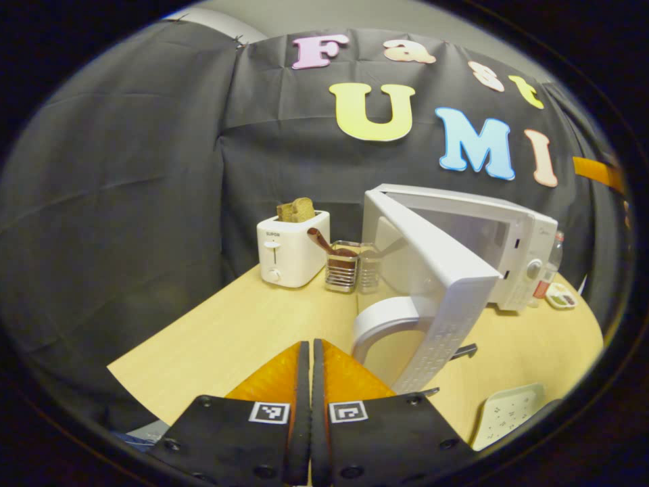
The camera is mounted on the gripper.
distance from camera to the spot at [288, 151]? Give it in meters. Roughly is fine. Format: JSON
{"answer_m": 0.81}
I want to know how far the spot at [354, 211] is from the camera. Give it in meters. Roughly is fine. Format: JSON
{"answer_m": 0.86}
Figure out whether the spot at [284, 333] or the spot at [247, 180] is nearer the camera. Format: JSON
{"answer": "spot at [284, 333]"}
Judging from the image, how far is the spot at [247, 180] from the spot at [354, 211]? Give it in meters. Roughly is fine. Format: JSON
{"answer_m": 0.48}
What is the Euclidean distance between the spot at [284, 333] and the spot at [257, 283]? Give it in meters. Roughly is fine. Format: JSON
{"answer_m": 0.22}
